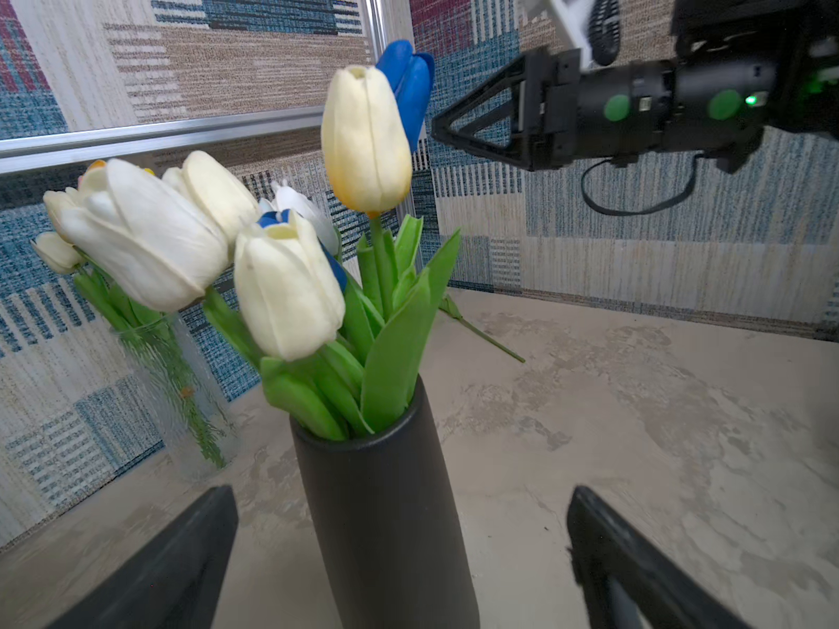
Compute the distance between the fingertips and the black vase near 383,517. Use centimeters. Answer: 8.6 centimeters
